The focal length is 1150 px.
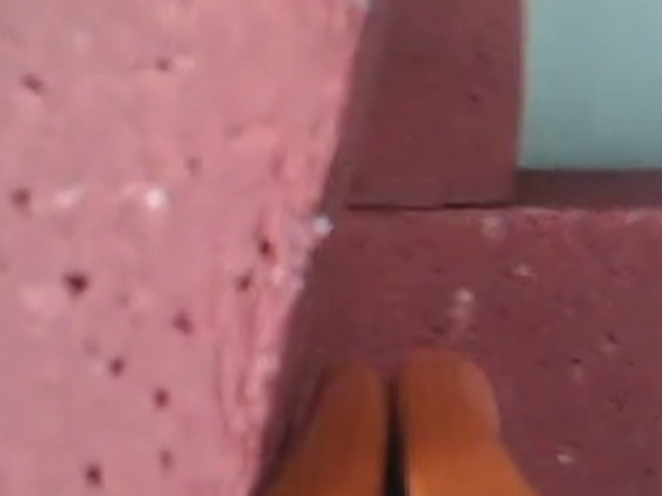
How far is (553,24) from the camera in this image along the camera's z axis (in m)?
0.257

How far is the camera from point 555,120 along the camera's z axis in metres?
0.262

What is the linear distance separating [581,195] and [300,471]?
0.144 meters

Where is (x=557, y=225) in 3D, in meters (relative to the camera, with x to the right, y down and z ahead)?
(0.042, -0.004, 0.211)

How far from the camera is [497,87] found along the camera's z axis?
20.7cm

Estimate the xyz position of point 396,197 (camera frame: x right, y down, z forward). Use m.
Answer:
(0.012, -0.009, 0.208)

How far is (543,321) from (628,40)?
80mm

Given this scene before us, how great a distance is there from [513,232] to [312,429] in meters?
0.117

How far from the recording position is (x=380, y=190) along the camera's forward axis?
0.206m

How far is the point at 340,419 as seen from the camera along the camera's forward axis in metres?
0.102

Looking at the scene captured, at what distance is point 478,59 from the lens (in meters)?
0.204

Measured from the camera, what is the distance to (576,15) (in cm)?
25.6

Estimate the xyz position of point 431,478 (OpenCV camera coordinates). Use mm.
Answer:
(8, 18, 93)

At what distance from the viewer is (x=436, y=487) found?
91 mm

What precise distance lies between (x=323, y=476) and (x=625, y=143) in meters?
0.188

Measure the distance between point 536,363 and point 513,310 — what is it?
1.1cm

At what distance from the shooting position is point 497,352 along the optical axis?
21.5 cm
